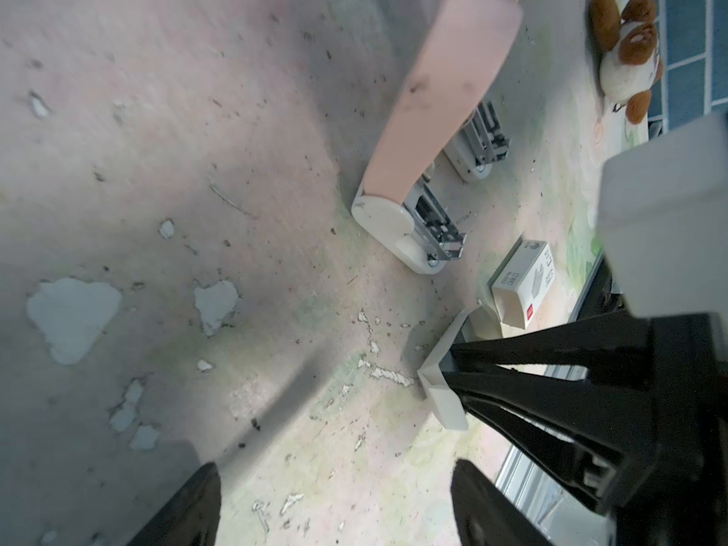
tool-frame planar fingertip move to the plush toy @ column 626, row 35:
right: 26 centimeters and up: 16 centimeters
the plush toy depth along approach from the fingertips:
27 centimeters
